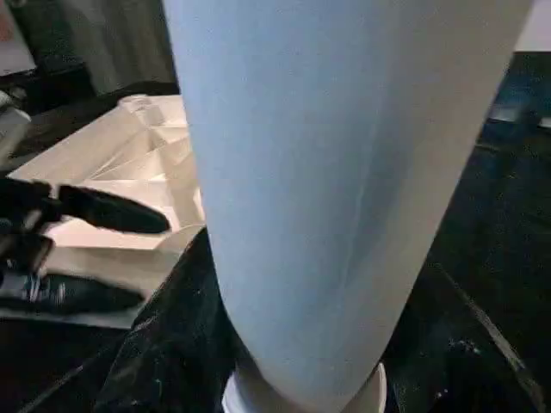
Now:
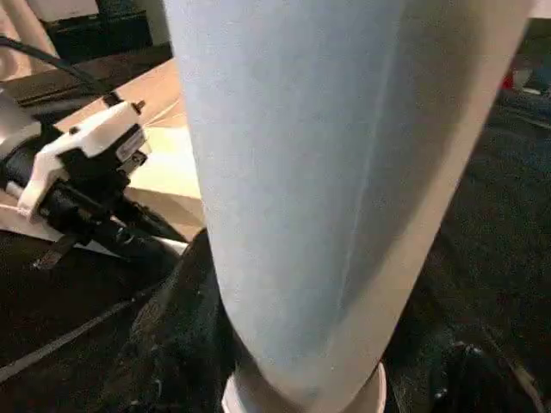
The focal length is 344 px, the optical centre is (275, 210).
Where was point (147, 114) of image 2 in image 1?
[89, 167]
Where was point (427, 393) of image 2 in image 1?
on the gripper
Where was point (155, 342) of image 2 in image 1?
on the gripper
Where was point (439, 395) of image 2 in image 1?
on the gripper
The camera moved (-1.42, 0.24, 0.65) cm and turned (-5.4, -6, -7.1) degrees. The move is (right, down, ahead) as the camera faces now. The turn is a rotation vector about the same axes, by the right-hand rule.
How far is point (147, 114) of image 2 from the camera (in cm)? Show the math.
Match in image 1: (89, 167)
Lens distortion: small
With the camera's turn undone = (89, 167) rotated by (5.4, 6, 7.1) degrees = (139, 117)
Parallax in x = 139 - 147 = -8 px, too small to triangulate
Depth ≈ 41.8 cm
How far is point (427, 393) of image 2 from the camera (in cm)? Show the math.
Match in image 1: it moves with the camera, so can't triangulate
Depth ≈ 6.8 cm
